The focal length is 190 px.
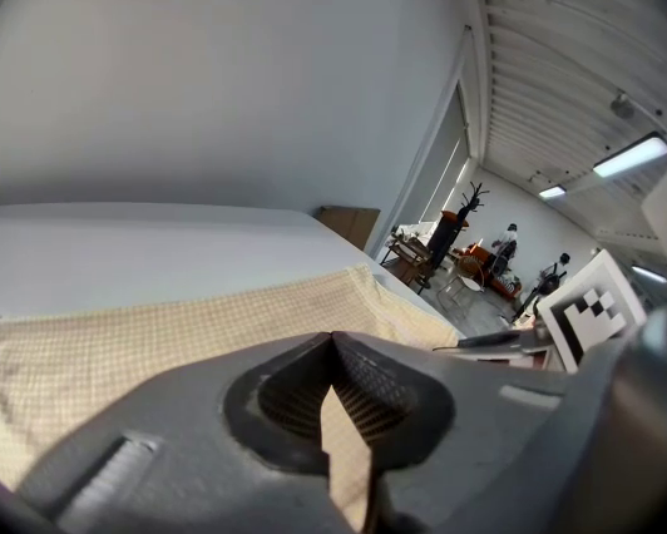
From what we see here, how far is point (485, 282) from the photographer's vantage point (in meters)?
3.957

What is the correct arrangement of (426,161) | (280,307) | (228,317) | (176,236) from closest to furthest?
(228,317) < (280,307) < (176,236) < (426,161)

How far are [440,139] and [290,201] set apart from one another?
2155 mm

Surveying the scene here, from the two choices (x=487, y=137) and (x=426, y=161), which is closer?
(x=426, y=161)

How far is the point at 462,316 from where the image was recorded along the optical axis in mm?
2764

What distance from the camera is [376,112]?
0.648 meters

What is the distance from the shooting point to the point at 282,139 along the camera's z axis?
475mm

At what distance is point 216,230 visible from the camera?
0.957 ft

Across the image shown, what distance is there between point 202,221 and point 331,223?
624 mm

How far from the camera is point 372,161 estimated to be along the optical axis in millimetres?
846

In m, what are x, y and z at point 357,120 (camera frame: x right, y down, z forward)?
(0.100, -0.575, 0.615)

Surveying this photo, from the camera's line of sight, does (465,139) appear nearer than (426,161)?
No

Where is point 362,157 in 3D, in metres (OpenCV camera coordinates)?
(0.139, -0.504, 0.779)

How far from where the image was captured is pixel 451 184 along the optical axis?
11.184ft

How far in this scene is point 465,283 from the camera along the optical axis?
2445mm

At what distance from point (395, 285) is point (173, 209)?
448 mm
